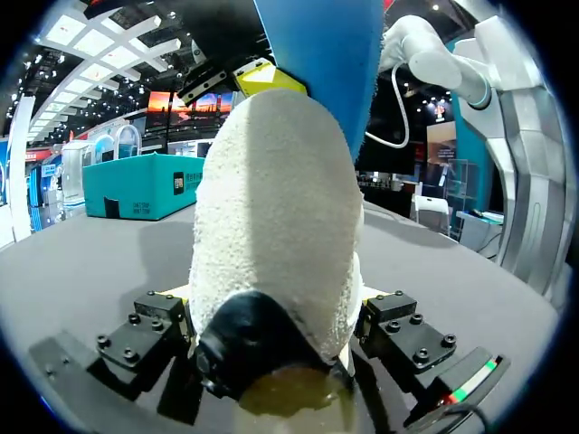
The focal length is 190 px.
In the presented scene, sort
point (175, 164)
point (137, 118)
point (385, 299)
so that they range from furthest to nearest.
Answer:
point (137, 118) > point (175, 164) > point (385, 299)

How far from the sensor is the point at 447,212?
141.0 cm

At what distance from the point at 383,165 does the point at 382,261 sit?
2706 mm

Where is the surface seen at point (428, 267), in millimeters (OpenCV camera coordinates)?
(187, 65, 188)

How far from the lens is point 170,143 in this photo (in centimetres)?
432.9

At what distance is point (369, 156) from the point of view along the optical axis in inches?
97.99

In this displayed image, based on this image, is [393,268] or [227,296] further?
[393,268]

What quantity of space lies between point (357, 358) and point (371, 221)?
36.7 centimetres

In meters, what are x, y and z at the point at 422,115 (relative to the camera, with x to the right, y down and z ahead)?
(3.180, -2.320, 3.060)

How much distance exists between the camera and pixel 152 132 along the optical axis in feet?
13.69

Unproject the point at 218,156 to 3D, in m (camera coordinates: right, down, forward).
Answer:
(-0.020, -0.019, 0.055)

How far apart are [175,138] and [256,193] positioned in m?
5.58

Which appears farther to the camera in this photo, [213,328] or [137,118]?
[137,118]

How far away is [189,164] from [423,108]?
493.1 centimetres

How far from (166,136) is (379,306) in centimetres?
574.2

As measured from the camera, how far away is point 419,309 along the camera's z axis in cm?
11.8

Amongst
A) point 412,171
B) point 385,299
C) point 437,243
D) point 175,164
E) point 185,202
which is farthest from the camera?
point 412,171

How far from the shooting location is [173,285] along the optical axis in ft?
0.49

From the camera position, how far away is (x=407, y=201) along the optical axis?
7.397ft

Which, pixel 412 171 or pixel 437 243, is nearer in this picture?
pixel 437 243

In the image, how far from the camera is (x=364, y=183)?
2490 mm

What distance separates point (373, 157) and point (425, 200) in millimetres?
1225

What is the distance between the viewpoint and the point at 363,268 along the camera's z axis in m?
0.20
